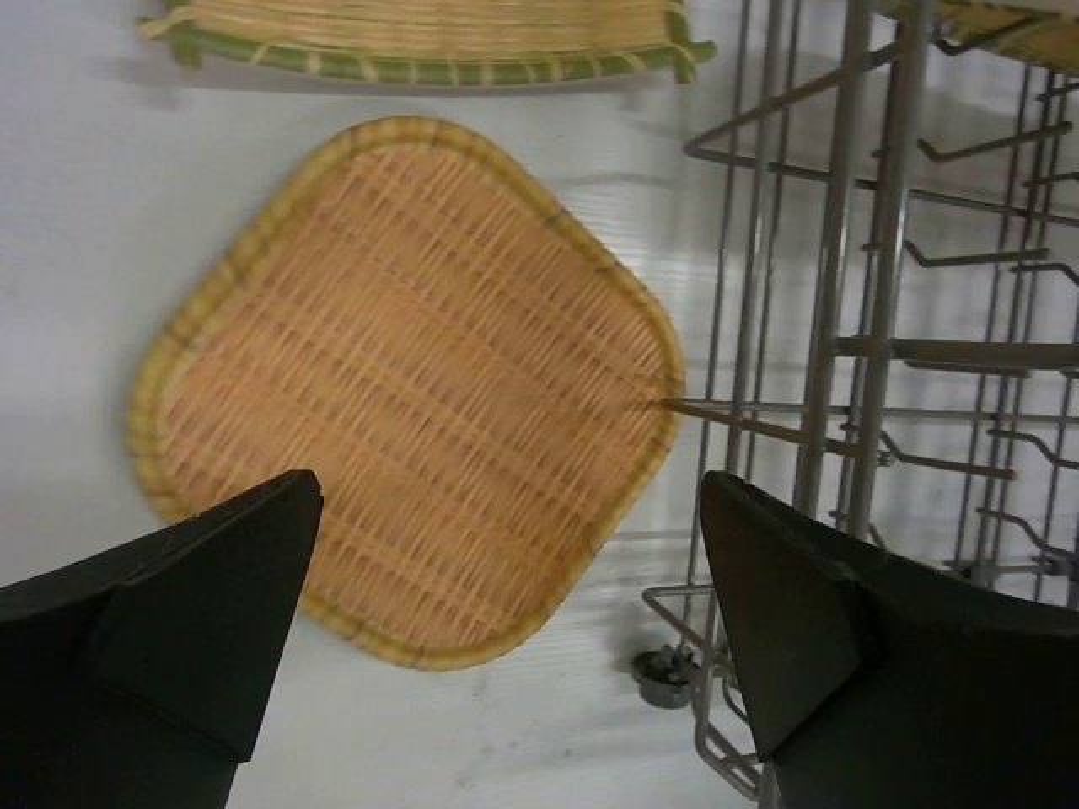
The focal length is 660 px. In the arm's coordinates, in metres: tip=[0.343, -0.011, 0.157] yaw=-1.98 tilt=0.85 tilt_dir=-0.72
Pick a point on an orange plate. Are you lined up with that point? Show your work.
Orange plate: pixel (405, 388)
Going straight down, the gripper lands at: (421, 424)
Gap right in the picture ≈ -0.007 m
Gap up in the picture ≈ 0.017 m
Picture right, in the arm's axes = (cos(yaw), sin(yaw)) = (cos(-1.98), sin(-1.98)) = (-0.398, -0.917)
Picture up, in the arm's axes = (-sin(yaw), cos(yaw)) = (0.917, -0.398)
Move = gap right × picture right + gap up × picture up = -0.007 × (-0.398, -0.917) + 0.017 × (0.917, -0.398) = (0.018, 0.000) m
Target = tip + move = (0.343, -0.011) + (0.018, 0.000) = (0.361, -0.011) m
Length of the move = √(0.018² + 0.000²) = 0.018 m
Lined up (within 0.02 m)? 0.018 < 0.02, so yes
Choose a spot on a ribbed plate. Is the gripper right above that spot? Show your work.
Ribbed plate: pixel (422, 37)
Going straight down, the gripper lands at: (421, 424)
Gap right in the picture ≈ 0.002 m
Gap up in the picture ≈ 0.158 m
Picture right, in the arm's axes = (cos(yaw), sin(yaw)) = (cos(-1.98), sin(-1.98)) = (-0.398, -0.917)
Picture up, in the arm's axes = (-sin(yaw), cos(yaw)) = (0.917, -0.398)
Move = gap right × picture right + gap up × picture up = 0.002 × (-0.398, -0.917) + 0.158 × (0.917, -0.398) = (0.144, -0.065) m
Target = tip + move = (0.343, -0.011) + (0.144, -0.065) = (0.487, -0.076) m
Length of the move = √(0.144² + (-0.065)²) = 0.158 m
Lined up (within 0.02 m)? 0.158 ≥ 0.02, so no
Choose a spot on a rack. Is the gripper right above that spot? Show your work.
Rack: pixel (835, 337)
Going straight down, the gripper lands at: (421, 424)
Gap right in the picture ≈ 0.100 m
Gap up in the picture ≈ 0.034 m
Picture right, in the arm's axes = (cos(yaw), sin(yaw)) = (cos(-1.98), sin(-1.98)) = (-0.398, -0.917)
Picture up, in the arm's axes = (-sin(yaw), cos(yaw)) = (0.917, -0.398)
Move = gap right × picture right + gap up × picture up = 0.100 × (-0.398, -0.917) + 0.034 × (0.917, -0.398) = (-0.009, -0.105) m
Target = tip + move = (0.343, -0.011) + (-0.009, -0.105) = (0.334, -0.116) m
Length of the move = √((-0.009)² + (-0.105)²) = 0.105 m
Lined up (within 0.02 m)? 0.105 ≥ 0.02, so no
